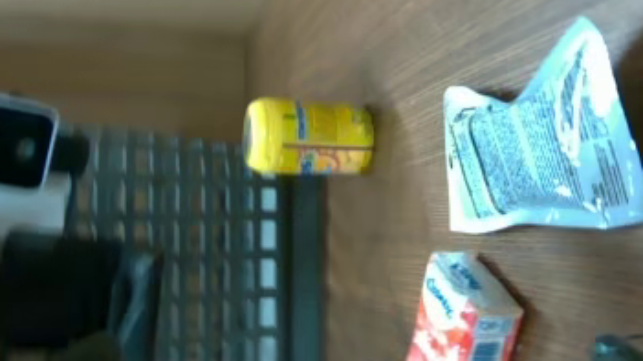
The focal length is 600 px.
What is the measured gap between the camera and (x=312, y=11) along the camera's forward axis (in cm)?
62.8

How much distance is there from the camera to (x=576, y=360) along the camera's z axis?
24.4cm

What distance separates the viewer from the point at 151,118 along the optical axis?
0.99m

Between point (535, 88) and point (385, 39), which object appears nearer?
point (535, 88)

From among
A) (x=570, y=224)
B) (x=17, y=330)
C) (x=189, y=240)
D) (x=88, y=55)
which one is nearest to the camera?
(x=570, y=224)

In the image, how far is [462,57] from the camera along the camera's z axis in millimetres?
330

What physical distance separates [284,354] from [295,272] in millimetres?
76

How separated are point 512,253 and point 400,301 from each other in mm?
135

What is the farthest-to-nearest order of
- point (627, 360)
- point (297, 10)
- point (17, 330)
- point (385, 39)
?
point (297, 10) → point (385, 39) → point (17, 330) → point (627, 360)

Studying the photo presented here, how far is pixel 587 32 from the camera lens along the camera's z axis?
0.21 metres

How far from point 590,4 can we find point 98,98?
874mm

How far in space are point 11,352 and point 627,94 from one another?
10.55 inches

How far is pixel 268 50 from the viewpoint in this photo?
32.74 inches

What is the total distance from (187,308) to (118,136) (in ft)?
0.54

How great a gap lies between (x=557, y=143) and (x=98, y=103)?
875mm

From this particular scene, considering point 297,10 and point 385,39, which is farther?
point 297,10

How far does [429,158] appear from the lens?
370 millimetres

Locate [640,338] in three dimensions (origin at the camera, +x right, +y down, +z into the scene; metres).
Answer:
(0.116, 0.057, 0.212)

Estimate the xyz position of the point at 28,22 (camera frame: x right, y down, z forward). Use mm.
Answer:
(-450, -244, 924)

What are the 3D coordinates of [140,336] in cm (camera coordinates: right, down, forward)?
(-7.1, 6.1, 24.2)

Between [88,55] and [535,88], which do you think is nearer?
[535,88]

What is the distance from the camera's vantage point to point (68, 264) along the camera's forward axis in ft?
0.87

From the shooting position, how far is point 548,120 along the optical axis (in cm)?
22.7
